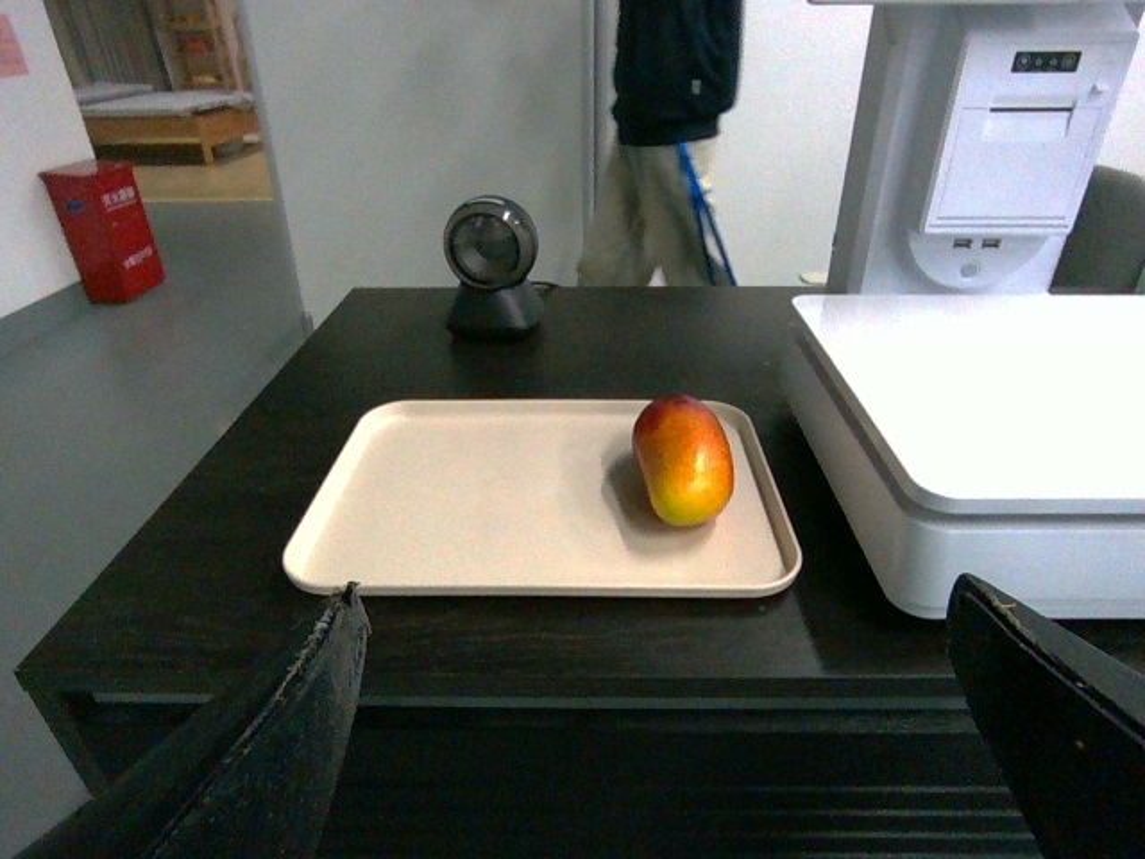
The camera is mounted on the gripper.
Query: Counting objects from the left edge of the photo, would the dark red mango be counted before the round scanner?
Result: no
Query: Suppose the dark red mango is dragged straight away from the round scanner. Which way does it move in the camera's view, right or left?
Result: right
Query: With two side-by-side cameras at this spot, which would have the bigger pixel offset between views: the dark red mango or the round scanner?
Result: the dark red mango
